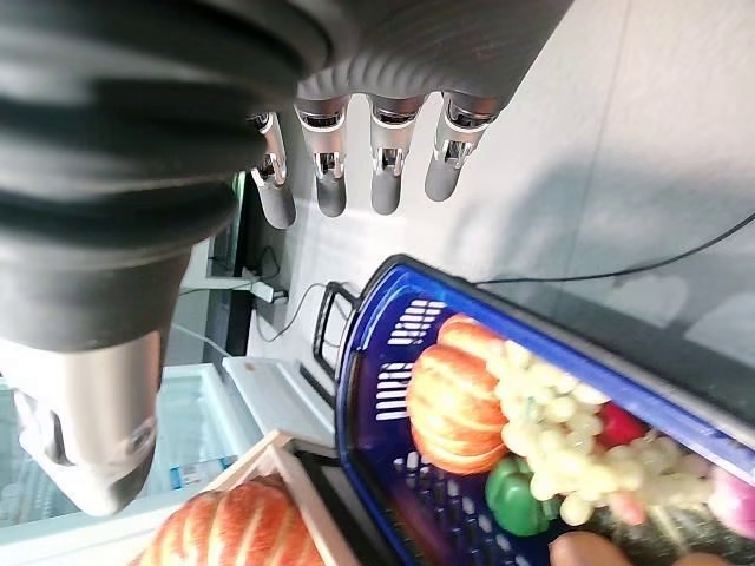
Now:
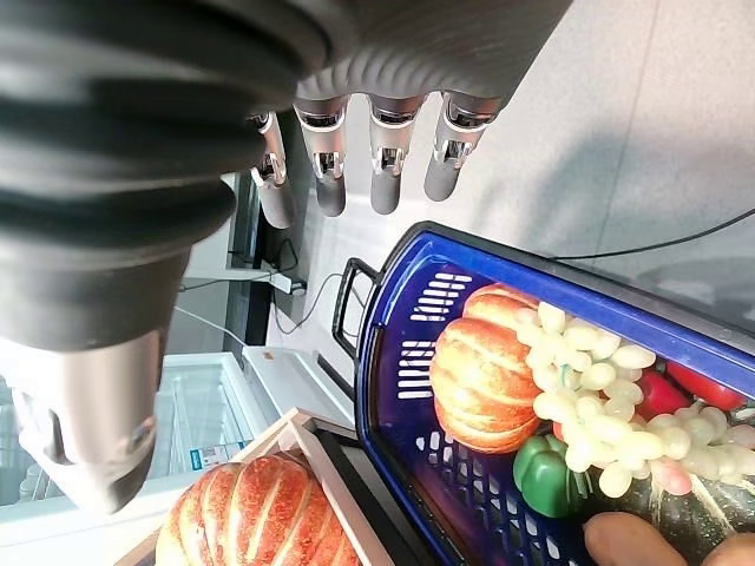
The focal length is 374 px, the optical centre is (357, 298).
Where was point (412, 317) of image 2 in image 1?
[390, 341]
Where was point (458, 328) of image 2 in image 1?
[432, 356]
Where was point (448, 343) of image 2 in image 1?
[424, 371]
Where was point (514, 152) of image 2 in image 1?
[489, 175]
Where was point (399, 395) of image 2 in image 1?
[377, 417]
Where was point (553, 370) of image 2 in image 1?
[520, 402]
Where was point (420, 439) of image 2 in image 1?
[398, 459]
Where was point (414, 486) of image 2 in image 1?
[392, 509]
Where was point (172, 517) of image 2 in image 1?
[153, 548]
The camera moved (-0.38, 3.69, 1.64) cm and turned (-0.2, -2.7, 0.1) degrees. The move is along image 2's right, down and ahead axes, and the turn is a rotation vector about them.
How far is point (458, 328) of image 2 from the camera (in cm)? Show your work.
Match in image 1: (432, 356)
Lens distortion: small
Corrected for the turn = (432, 356) rotated by (0.2, 2.7, -0.1) degrees = (451, 355)
Disparity in y = 355 - 328 = 27 px
Pixels from centre = 355 - 298 = 57 px
Depth = (focal length * move down - pixels from centre * move ahead) / disparity = (374 * 3.69 - 57 * 1.64) / 27 = (1380.06 - 93.48) / 27 = 1286.58 / 27 = 47.7 cm
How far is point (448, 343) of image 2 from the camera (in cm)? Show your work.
Match in image 1: (424, 371)
Lens distortion: small
Corrected for the turn = (424, 371) rotated by (0.2, 2.7, -0.1) degrees = (442, 370)
Disparity in y = 370 - 343 = 27 px
Pixels from centre = 370 - 298 = 72 px
Depth = (focal length * move down - pixels from centre * move ahead) / disparity = (374 * 3.69 - 72 * 1.64) / 27 = (1380.06 - 118.08) / 27 = 1261.98 / 27 = 46.7 cm
